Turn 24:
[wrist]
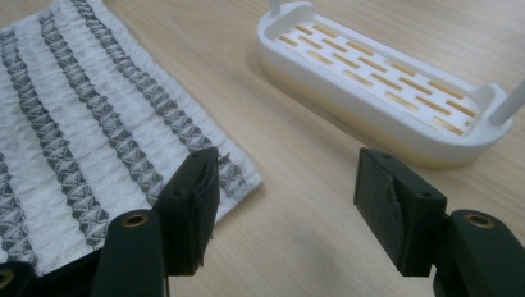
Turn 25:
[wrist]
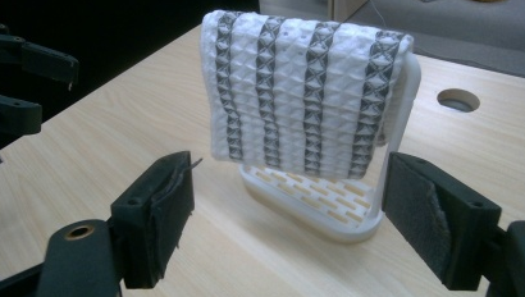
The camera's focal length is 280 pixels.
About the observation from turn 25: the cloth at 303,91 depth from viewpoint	178 mm.
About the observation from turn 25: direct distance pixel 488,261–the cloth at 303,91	132 mm.
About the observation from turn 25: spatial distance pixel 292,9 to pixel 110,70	1346 mm.
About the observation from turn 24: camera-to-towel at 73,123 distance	185 mm.
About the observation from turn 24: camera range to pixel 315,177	160 mm.
